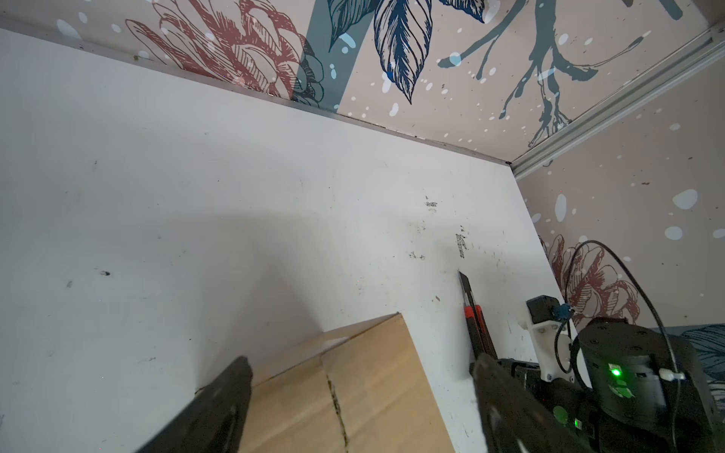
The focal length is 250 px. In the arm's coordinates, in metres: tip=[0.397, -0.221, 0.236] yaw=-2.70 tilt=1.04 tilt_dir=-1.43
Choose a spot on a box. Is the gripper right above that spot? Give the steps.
Box: at (343, 395)
Going straight down, the gripper lands at: (308, 369)
Gap right in the picture: about 0.022 m
Gap up in the picture: about -0.012 m
Picture right, in the arm's axes = (cos(yaw), sin(yaw)) = (cos(-2.70), sin(-2.70)) = (-0.904, -0.427)
Picture up, in the arm's axes = (-sin(yaw), cos(yaw)) = (0.427, -0.904)
Move = gap right * picture right + gap up * picture up = 0.022 * (-0.904, -0.427) + (-0.012) * (0.427, -0.904) = (-0.025, 0.001) m
Goal = tip + move = (0.397, -0.221) + (-0.025, 0.001) = (0.372, -0.220) m
Distance to move = sqrt((-0.025)^2 + 0.001^2) = 0.025 m
Lined up (within 0.02 m)? 0.025 >= 0.02, so no
